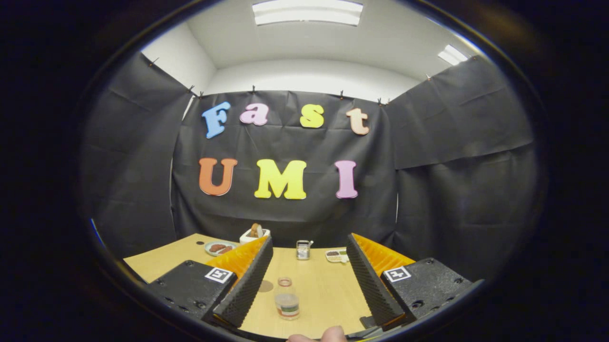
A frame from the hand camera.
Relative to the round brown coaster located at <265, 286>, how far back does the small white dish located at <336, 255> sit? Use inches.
The gap is 11.0 in.

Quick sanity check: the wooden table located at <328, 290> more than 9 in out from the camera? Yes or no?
Yes.

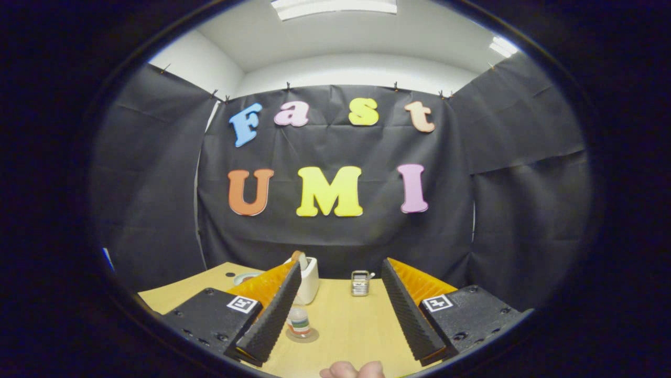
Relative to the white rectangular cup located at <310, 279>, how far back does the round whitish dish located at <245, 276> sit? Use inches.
The gap is 4.3 in.

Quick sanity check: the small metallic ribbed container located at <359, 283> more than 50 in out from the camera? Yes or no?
No.

